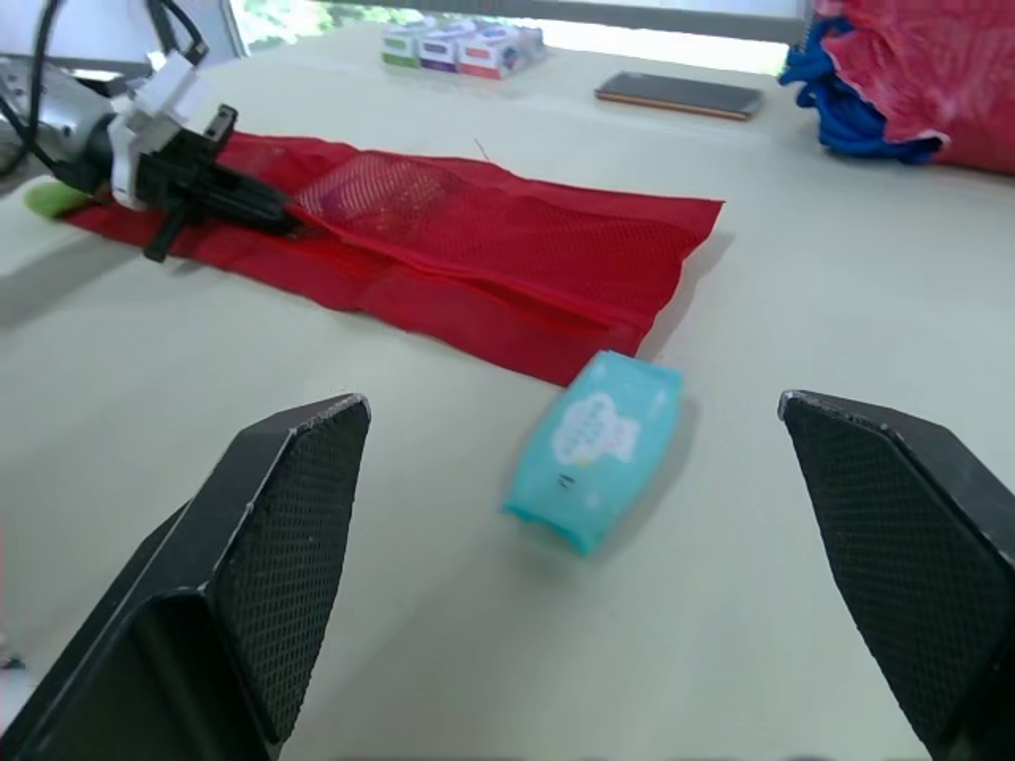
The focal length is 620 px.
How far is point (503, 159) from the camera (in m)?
0.515
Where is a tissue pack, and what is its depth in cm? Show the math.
Location: (595, 449)
Endpoints: (546, 415), (655, 477)
Span in the image = √((655 − 546)² + (477 − 415)²) = 125 px
Real span ≈ 5.2 cm
Depth = focal length × real span ÷ span in the image = 620 × 5.2 ÷ 125 = 25.8 cm
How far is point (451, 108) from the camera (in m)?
0.614
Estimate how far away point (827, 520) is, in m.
0.089
